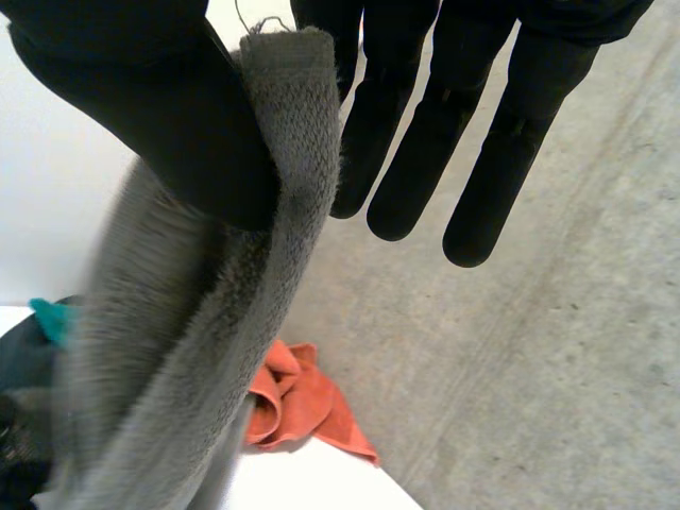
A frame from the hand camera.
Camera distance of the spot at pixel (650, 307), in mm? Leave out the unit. 556
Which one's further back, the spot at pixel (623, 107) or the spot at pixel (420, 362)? spot at pixel (420, 362)
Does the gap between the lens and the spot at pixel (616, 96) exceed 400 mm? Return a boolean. true
